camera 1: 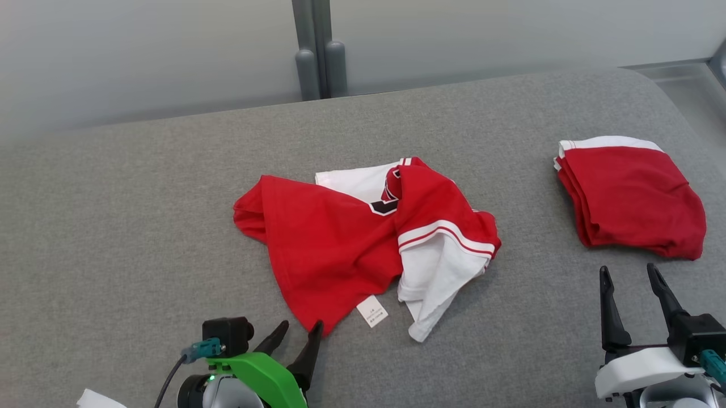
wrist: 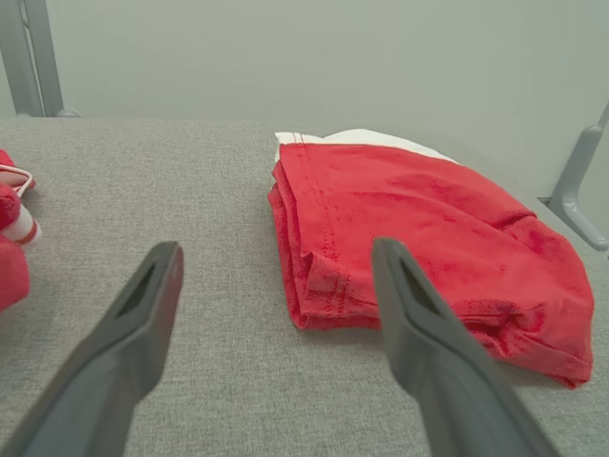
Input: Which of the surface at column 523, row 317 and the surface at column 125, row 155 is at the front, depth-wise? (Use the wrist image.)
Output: The surface at column 523, row 317.
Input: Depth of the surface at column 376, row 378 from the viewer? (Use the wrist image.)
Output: 0.23 metres.
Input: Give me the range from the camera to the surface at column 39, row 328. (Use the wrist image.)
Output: 0.22 metres.
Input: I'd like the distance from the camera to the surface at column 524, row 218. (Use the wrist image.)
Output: 0.29 metres.
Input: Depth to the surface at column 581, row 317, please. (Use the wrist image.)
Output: 0.23 metres.
